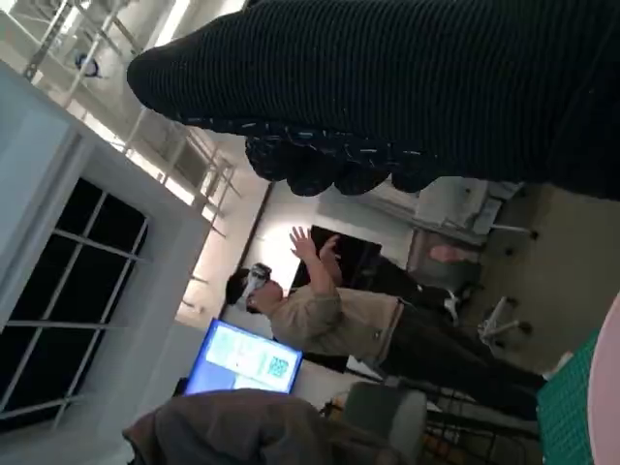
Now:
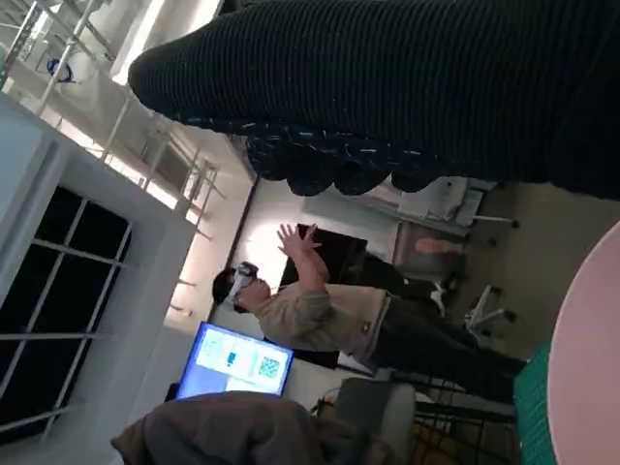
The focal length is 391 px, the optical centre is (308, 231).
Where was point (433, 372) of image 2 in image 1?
[443, 381]
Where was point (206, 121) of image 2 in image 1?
on the gripper
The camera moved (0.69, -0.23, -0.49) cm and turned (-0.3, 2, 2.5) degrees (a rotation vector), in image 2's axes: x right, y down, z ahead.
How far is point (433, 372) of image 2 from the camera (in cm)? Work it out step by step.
Same point in image 1: (443, 381)
Lens distortion: small
Corrected for the turn = (443, 381) rotated by (0.3, -2, -2.5) degrees = (434, 371)
Disparity in x = 434 - 433 = 1 px, too small to triangulate
Depth by eye ≈ 139.4 cm
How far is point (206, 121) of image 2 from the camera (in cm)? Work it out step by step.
Same point in image 1: it moves with the camera, so can't triangulate
Depth by eye ≈ 9.5 cm
